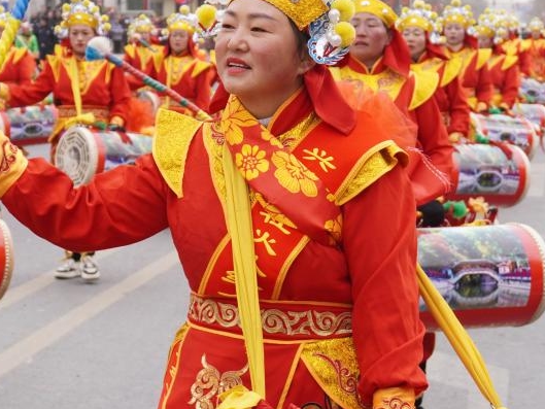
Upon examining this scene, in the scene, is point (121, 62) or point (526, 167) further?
point (526, 167)

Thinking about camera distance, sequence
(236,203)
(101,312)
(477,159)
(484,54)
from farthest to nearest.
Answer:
(484,54) → (477,159) → (101,312) → (236,203)

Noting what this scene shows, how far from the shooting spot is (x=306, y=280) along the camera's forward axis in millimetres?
3211

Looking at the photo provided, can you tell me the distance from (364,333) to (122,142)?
826 centimetres

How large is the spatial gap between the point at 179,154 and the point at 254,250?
346 mm

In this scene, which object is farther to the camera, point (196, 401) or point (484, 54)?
point (484, 54)

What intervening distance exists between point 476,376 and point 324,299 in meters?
0.44

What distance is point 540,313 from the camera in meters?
6.12

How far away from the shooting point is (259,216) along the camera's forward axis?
322 centimetres

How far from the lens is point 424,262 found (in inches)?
230

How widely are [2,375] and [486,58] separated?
9.73m

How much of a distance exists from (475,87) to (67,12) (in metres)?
5.33

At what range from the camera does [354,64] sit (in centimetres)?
685

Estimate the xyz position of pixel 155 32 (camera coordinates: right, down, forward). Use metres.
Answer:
(-1.84, -2.69, 21.90)

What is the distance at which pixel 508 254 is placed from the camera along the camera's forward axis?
592cm

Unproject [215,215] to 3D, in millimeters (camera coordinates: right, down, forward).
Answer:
(-132, 26, 3262)

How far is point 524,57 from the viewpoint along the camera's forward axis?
77.5 feet

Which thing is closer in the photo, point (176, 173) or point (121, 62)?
point (176, 173)

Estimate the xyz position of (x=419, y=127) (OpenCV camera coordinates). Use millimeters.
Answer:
(718, -377, 6831)

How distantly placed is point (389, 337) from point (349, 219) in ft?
0.93

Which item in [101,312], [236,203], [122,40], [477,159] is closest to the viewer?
[236,203]

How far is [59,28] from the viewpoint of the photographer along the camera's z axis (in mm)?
12404

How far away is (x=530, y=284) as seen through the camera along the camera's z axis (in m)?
5.93
